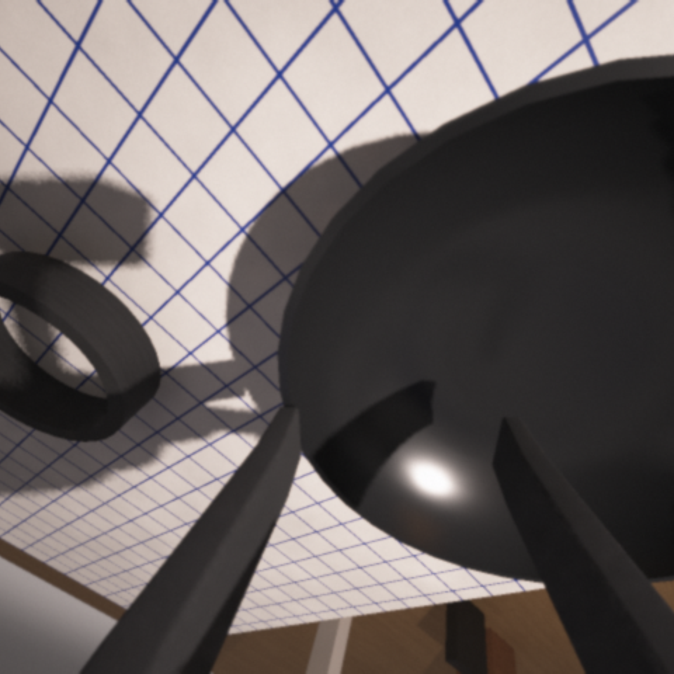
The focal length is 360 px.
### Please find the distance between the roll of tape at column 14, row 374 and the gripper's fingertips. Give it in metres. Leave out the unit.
0.206

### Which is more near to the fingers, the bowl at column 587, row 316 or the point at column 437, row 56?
bowl

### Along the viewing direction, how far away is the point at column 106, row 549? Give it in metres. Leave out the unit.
0.313

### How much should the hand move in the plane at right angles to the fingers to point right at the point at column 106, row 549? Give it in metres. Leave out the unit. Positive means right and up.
-0.247, -0.218

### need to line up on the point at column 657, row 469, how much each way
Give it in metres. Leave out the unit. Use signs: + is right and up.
0.101, -0.024

